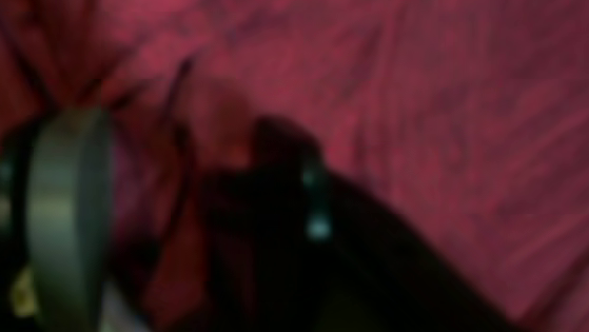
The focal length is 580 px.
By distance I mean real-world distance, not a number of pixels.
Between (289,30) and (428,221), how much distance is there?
6.0 centimetres

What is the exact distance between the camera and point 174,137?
14.4 centimetres

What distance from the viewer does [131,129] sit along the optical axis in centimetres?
14.3

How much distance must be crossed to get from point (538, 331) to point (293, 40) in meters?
0.099

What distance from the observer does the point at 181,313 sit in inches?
5.99

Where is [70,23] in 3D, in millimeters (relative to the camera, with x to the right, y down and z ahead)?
(-56, -36, 136)

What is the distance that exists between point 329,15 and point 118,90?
5.4cm

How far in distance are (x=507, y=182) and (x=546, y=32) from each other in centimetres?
3.6

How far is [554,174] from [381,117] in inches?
1.73

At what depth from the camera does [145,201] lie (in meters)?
0.146

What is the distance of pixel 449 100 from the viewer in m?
0.150

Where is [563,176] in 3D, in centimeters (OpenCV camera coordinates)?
(6.3, 0.3, 15.7)

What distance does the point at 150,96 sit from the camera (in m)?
0.142

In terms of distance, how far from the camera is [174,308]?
0.498 feet

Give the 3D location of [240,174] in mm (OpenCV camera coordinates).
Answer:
(-14, 2, 148)

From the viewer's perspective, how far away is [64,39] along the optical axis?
0.448 ft

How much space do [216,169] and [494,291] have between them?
0.078 metres

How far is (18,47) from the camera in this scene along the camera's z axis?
0.135m
